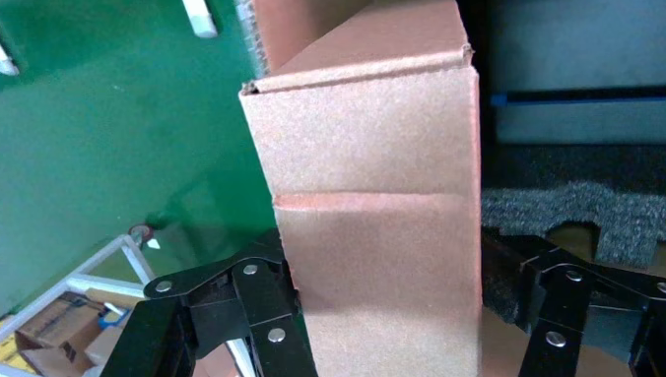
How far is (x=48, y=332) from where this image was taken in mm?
1250

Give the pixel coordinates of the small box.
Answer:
(373, 205)

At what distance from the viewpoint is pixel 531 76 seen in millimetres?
342

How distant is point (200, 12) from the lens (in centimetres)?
97.6

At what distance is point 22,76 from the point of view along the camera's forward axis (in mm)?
1412

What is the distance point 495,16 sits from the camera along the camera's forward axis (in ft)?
1.088

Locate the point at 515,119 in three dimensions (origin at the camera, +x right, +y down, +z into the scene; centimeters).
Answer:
(15.4, -5.8, 35.3)

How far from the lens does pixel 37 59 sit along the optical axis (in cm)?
133.2

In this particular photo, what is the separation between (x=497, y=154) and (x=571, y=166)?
6.0 cm

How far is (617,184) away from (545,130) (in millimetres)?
74

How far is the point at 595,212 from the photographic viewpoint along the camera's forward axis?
0.996 ft

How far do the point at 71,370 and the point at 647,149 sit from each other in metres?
1.446

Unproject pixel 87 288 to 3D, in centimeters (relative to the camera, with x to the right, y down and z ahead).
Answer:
(-76.1, 31.3, 136.3)

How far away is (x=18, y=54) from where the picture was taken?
1.357 m
